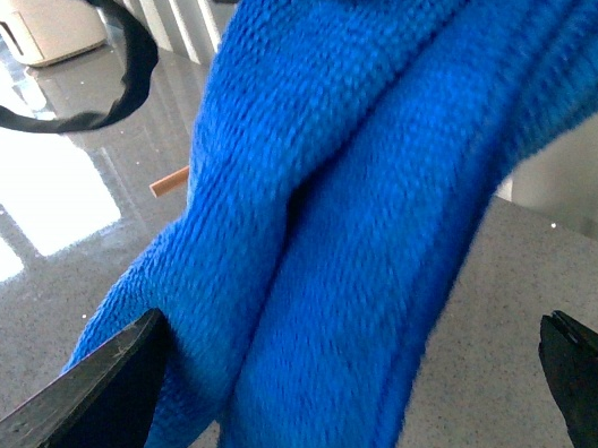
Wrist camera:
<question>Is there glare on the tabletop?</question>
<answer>Yes, bright white reflections show on the left side of the tabletop.</answer>
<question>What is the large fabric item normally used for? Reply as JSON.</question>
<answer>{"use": "wiping or drying things"}</answer>
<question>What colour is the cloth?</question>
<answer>The cloth is bright blue.</answer>
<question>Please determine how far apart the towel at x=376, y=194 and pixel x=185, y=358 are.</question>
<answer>2.2 inches</answer>
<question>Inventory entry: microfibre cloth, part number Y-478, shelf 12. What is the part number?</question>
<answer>Y-478</answer>
